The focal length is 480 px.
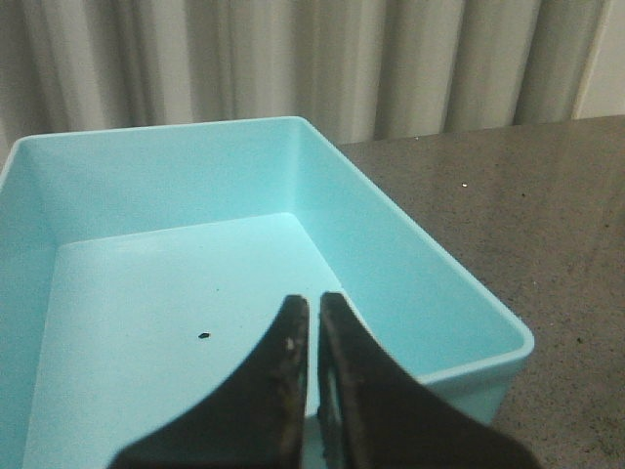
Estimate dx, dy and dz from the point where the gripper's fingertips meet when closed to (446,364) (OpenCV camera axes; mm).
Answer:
(73, 48, 146)

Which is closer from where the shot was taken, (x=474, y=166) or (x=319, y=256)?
(x=319, y=256)

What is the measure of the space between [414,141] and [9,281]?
54.5 centimetres

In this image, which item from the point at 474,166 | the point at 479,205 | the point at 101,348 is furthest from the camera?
the point at 474,166

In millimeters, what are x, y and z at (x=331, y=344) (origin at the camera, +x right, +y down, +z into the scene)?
(3, 23, 87)

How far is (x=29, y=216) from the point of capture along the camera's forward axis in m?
0.357

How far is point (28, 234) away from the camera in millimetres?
346

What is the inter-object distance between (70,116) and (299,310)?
1.938 feet

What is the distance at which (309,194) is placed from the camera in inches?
17.06

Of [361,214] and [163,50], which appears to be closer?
[361,214]

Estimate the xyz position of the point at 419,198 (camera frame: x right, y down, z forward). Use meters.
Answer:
(0.120, -0.018, 0.543)

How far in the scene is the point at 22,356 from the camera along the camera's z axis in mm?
287

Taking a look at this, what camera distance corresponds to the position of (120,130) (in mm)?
394

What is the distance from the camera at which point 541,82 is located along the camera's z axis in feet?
2.593

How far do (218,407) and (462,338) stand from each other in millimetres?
207

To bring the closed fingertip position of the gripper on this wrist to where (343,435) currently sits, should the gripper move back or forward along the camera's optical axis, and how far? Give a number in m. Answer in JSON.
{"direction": "back", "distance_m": 0.052}

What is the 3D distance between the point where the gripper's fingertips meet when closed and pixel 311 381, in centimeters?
1.8

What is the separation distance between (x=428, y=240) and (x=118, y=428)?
20.3 cm

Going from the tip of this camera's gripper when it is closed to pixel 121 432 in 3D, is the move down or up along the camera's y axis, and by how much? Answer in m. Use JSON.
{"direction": "down", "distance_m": 0.088}

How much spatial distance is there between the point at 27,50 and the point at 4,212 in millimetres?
326

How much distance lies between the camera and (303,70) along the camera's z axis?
0.644 metres

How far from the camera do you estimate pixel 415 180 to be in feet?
1.920

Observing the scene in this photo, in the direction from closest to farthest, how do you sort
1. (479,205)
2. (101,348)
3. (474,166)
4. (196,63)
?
(101,348)
(479,205)
(196,63)
(474,166)

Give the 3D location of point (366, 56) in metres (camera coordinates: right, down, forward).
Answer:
(0.072, -0.212, 0.646)

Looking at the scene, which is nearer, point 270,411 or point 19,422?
point 270,411

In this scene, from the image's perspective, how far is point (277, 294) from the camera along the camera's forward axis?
0.375m

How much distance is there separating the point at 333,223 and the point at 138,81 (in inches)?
14.00
